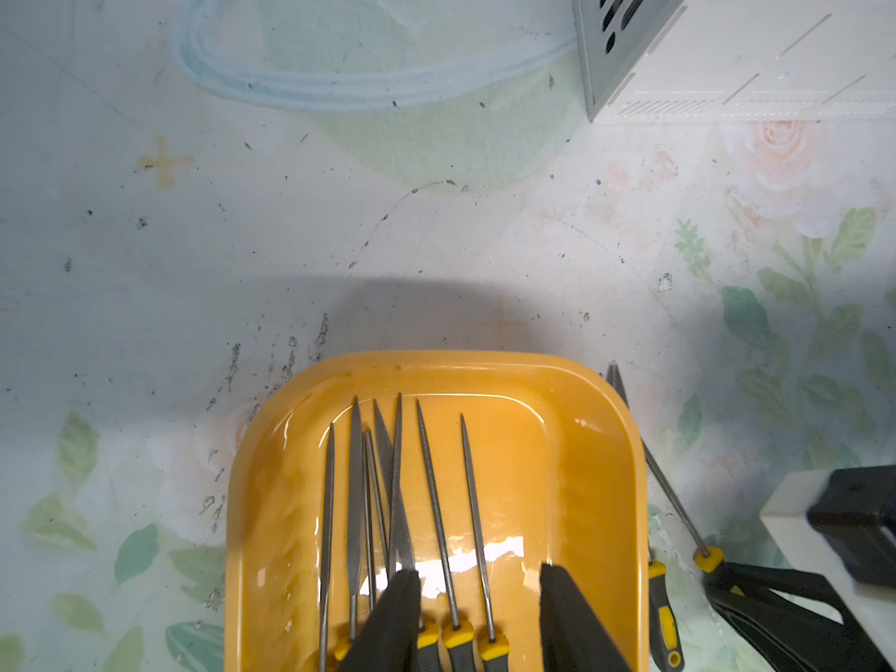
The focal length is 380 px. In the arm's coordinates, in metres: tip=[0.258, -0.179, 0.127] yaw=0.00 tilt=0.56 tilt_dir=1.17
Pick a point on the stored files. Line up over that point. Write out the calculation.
Stored files: pixel (436, 494)
Going straight down, the gripper lands at: (429, 467)
Offset right in the picture ≈ 0.003 m
Offset up in the picture ≈ -0.014 m
Picture right, in the arm's axes = (cos(yaw), sin(yaw)) = (cos(0.00), sin(0.00)) = (1.000, 0.000)
Picture up, in the arm's axes = (-sin(yaw), cos(yaw)) = (0.000, 1.000)
Move = offset right × picture right + offset up × picture up = 0.003 × (1.000, 0.000) + (-0.014) × (0.000, 1.000) = (0.003, -0.014) m
Target = tip + move = (0.258, -0.179) + (0.003, -0.014) = (0.261, -0.193) m
Distance to move = √(0.003² + (-0.014)²) = 0.014 m
Lined up before moving (within 0.02 m)? 0.014 < 0.02, so yes
